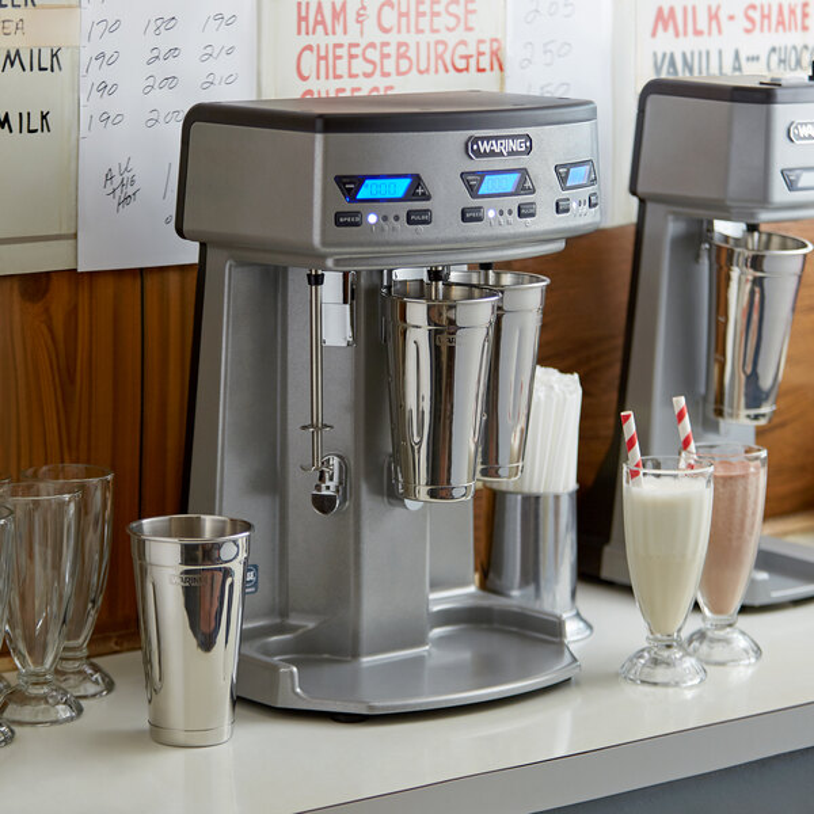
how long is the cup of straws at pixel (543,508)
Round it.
About 0.2 meters.
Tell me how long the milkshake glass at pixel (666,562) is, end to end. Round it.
About 0.2 meters.
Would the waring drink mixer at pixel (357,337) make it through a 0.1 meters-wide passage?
No.
